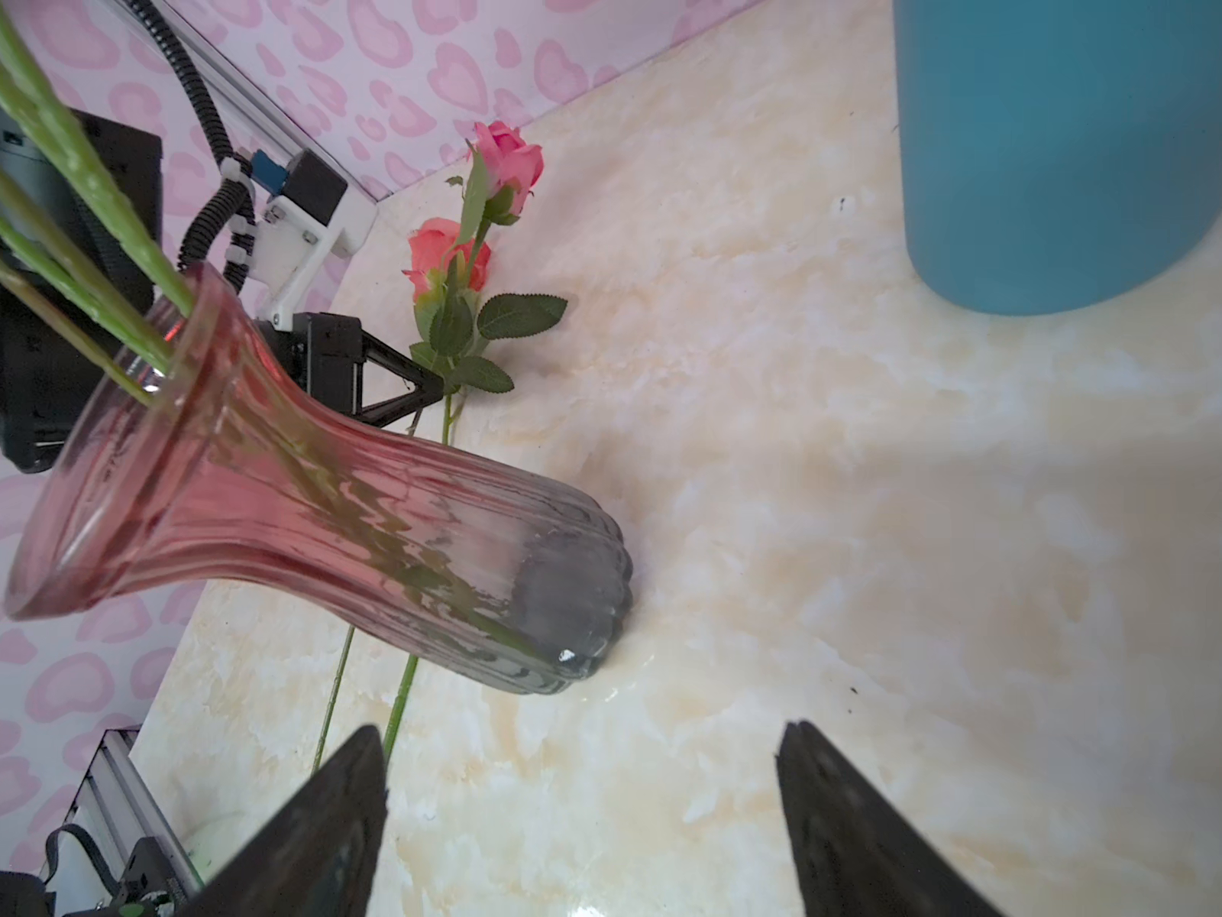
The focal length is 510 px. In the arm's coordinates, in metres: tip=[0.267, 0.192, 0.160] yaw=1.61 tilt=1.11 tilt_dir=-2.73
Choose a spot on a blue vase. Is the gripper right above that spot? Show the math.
Blue vase: pixel (1080, 109)
Going straight down, the gripper lands at: (799, 762)
Gap right in the image: about 0.132 m
Gap up in the image: about 0.146 m
Image right, in the arm's axes = (cos(yaw), sin(yaw)) = (cos(1.61), sin(1.61)) = (-0.039, 0.999)
Image up, in the arm's axes = (-sin(yaw), cos(yaw)) = (-0.999, -0.039)
Move = gap right * image right + gap up * image up = 0.132 * (-0.039, 0.999) + 0.146 * (-0.999, -0.039) = (-0.151, 0.126) m
New position = tip + move = (0.267, 0.192) + (-0.151, 0.126) = (0.116, 0.318) m
Length of the move = sqrt((-0.151)^2 + 0.126^2) = 0.197 m
Lined up (within 0.02 m)? 0.197 >= 0.02, so no
